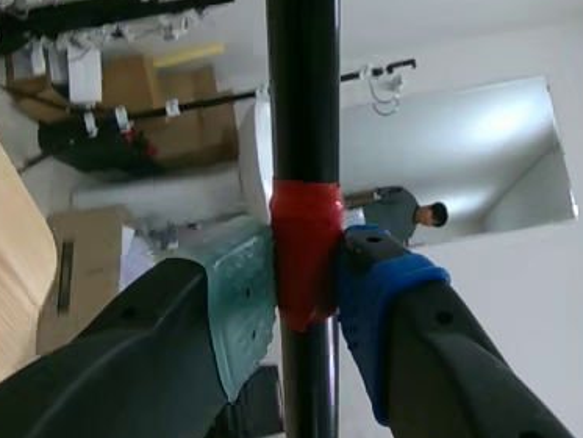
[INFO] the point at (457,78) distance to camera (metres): 2.4
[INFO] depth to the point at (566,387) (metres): 2.2
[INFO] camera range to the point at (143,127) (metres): 2.4
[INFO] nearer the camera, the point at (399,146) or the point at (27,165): point at (27,165)
